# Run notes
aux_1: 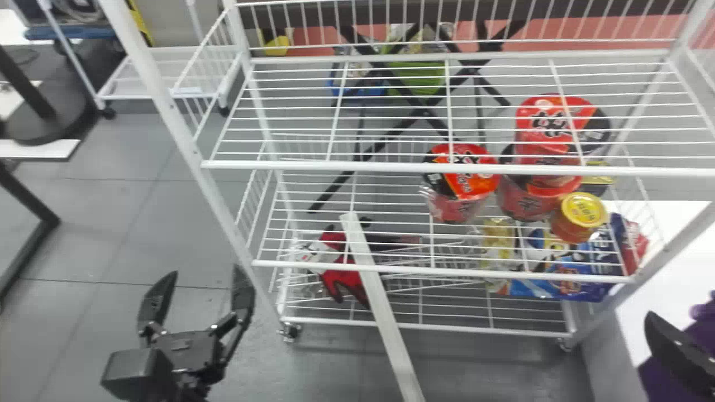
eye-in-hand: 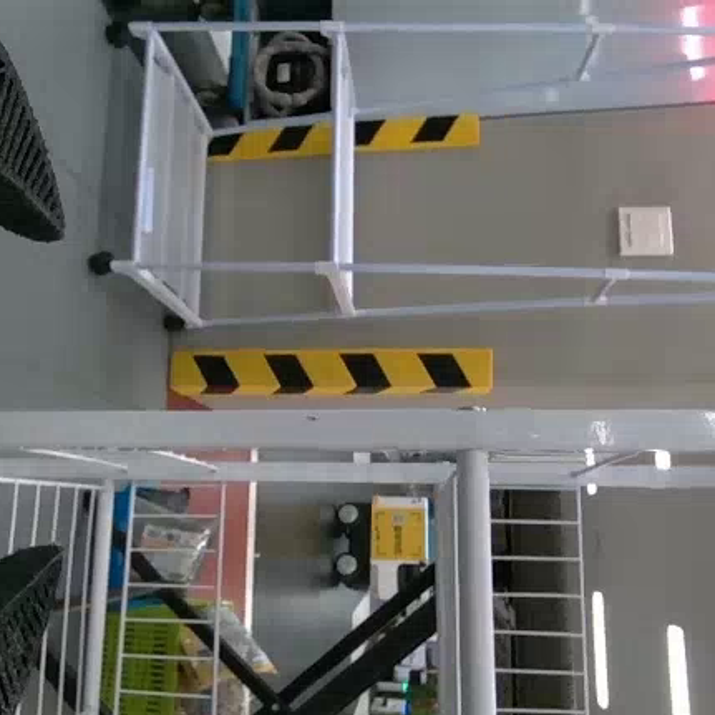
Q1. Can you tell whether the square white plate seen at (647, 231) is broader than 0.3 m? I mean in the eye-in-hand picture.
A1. no

